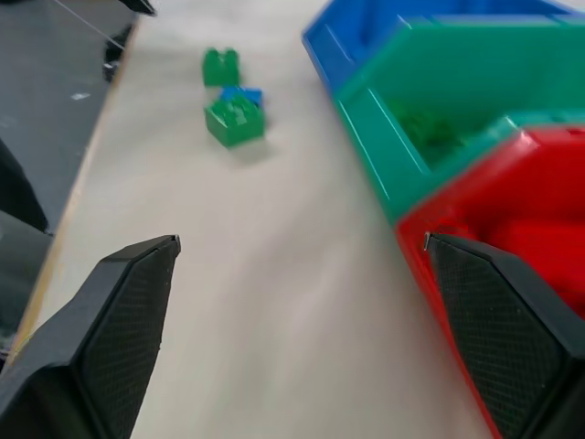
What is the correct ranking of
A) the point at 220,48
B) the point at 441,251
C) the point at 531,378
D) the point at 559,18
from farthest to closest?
1. the point at 220,48
2. the point at 559,18
3. the point at 441,251
4. the point at 531,378

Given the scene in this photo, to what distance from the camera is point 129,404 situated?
6.9 centimetres

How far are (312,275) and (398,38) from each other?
15.3 cm

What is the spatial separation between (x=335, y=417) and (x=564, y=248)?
4.11 inches

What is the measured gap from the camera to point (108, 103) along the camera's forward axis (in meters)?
0.295

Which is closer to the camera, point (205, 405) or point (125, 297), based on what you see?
point (125, 297)

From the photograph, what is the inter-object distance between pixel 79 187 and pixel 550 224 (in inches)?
9.58

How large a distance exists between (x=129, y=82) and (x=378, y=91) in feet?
0.725

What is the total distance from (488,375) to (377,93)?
18.9 centimetres

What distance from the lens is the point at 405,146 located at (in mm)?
191

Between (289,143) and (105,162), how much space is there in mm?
126

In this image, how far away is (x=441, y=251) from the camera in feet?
0.317

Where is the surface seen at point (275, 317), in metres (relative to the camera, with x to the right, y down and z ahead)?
(-0.005, 0.046, 0.166)

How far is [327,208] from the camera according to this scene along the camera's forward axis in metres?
0.215

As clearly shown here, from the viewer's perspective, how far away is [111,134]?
0.263 meters

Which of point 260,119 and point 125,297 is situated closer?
point 125,297

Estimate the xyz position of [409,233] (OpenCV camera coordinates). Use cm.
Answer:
(5.6, 0.7, 16.6)

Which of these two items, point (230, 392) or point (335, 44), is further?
point (335, 44)

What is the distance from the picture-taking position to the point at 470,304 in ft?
0.264

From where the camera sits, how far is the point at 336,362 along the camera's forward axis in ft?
0.498

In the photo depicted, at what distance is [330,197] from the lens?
0.728 ft

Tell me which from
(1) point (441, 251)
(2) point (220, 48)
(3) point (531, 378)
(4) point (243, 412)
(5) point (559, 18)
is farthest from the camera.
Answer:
(2) point (220, 48)

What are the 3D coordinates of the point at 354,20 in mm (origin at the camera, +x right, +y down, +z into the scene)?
(59, -174, 317)
